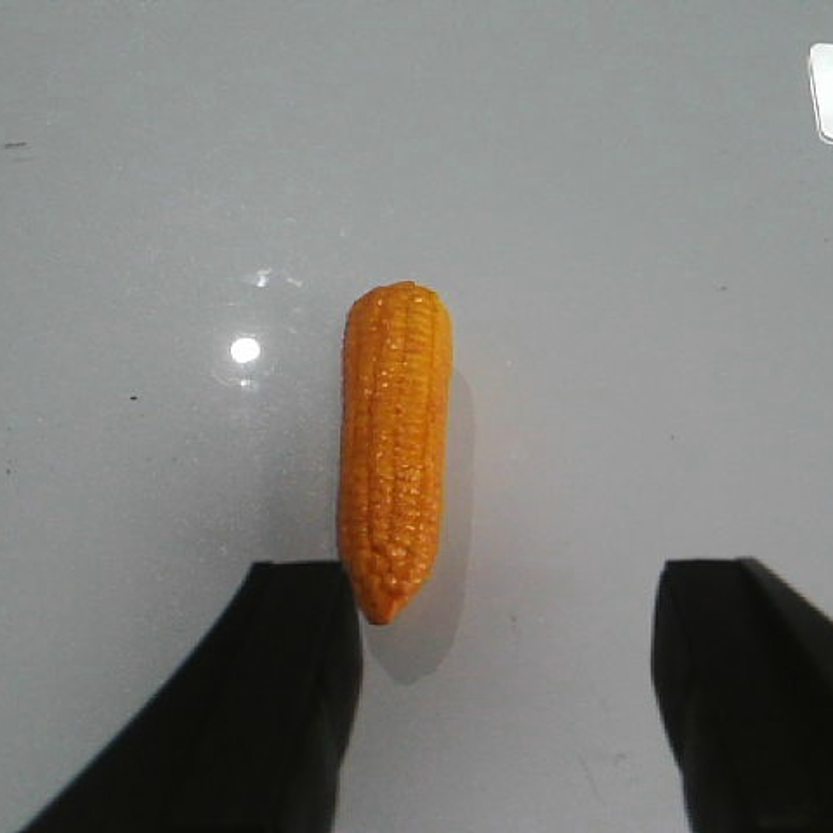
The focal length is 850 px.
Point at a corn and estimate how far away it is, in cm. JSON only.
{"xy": [396, 330], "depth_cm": 33.8}
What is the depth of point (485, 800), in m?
0.303
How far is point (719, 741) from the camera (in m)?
0.087
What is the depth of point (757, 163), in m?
0.449
